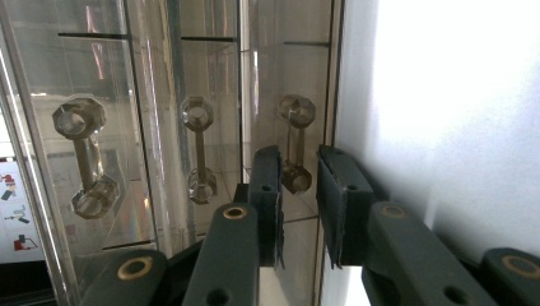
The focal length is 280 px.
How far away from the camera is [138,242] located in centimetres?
8.8

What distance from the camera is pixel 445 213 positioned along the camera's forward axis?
67 millimetres

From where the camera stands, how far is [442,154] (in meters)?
0.07

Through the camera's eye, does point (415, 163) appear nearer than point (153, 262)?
No

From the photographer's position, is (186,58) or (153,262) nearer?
(153,262)

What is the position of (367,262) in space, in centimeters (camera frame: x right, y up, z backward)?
(2.5, -2.8, -7.2)

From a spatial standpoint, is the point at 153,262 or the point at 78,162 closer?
the point at 153,262

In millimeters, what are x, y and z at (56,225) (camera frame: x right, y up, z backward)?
(-61, -21, -79)

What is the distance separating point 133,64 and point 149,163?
2.8 centimetres

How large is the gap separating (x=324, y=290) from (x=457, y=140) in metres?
0.09

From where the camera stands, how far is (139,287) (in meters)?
0.05

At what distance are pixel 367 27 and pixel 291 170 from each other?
52mm

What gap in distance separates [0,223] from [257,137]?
1.35 meters

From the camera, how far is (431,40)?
66 millimetres

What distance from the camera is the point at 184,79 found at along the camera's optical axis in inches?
3.08

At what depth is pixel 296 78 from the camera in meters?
0.09

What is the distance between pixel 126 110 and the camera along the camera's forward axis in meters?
0.08
